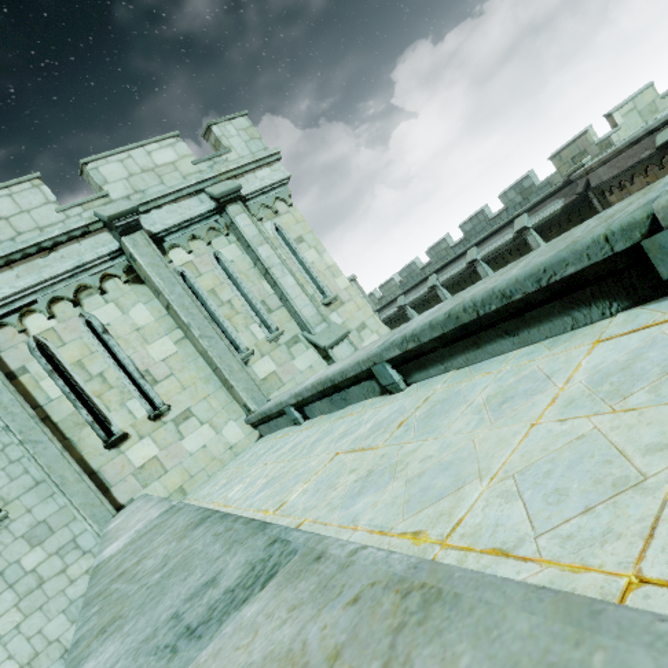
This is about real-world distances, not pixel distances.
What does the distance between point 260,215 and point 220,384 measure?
469cm

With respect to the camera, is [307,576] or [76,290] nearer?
[307,576]

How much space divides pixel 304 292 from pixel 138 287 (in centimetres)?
382

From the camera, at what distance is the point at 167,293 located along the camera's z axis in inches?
386

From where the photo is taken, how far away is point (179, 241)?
10.9 metres

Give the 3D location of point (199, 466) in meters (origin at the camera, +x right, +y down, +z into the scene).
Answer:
(-2.84, 2.87, 9.48)

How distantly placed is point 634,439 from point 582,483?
277 mm

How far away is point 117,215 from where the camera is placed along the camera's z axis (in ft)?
31.2

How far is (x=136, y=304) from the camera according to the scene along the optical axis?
1007 cm

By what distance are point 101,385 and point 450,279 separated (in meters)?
21.9

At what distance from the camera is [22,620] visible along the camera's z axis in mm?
7558

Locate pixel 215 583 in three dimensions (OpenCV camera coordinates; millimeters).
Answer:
(-374, 794, 1373)

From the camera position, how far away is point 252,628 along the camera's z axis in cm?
95

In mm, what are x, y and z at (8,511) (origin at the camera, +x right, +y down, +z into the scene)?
(-5730, 3184, 8041)

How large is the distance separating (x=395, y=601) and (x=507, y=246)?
24940 mm

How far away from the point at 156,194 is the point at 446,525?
1059 centimetres

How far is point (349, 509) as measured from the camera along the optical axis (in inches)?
113

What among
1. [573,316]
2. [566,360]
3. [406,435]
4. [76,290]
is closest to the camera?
[566,360]

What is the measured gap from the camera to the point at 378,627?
0.68 metres

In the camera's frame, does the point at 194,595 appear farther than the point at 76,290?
No

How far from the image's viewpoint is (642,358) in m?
2.15

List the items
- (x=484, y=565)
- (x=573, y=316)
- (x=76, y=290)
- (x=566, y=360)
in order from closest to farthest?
(x=484, y=565) < (x=566, y=360) < (x=573, y=316) < (x=76, y=290)

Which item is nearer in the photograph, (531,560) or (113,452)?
(531,560)
